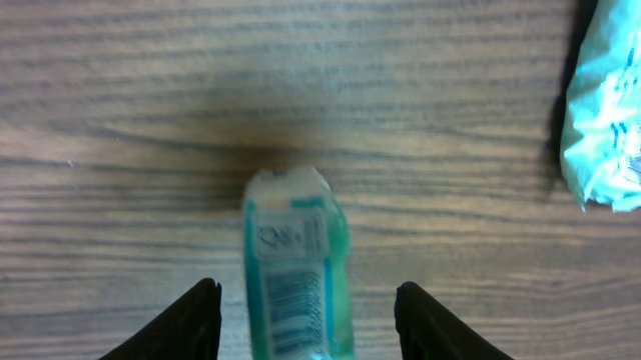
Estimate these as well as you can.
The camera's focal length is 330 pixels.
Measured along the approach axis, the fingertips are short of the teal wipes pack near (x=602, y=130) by 4.8 cm.
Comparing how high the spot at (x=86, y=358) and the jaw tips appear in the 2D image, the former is lower.
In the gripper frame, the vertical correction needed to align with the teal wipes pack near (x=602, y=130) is 3.7 cm up.
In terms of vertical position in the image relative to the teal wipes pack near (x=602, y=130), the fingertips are further down.
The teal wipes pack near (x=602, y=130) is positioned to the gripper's right.
